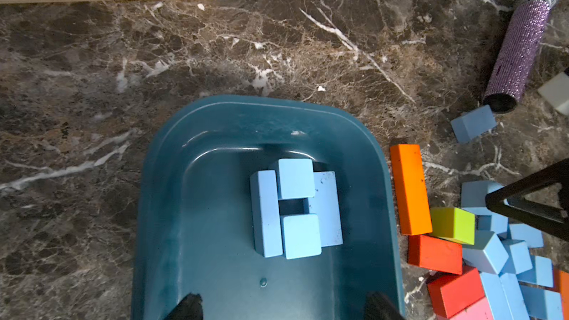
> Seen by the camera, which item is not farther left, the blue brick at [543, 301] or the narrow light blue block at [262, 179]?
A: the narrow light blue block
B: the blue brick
B
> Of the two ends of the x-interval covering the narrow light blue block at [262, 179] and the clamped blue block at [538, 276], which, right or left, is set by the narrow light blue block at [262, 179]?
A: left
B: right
A
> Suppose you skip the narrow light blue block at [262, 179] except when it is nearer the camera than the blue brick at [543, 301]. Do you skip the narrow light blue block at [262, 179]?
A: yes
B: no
B
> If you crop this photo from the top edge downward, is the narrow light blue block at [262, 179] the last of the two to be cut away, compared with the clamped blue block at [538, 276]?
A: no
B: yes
A
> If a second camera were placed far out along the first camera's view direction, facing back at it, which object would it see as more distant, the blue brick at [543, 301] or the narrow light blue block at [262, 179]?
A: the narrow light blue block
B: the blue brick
A
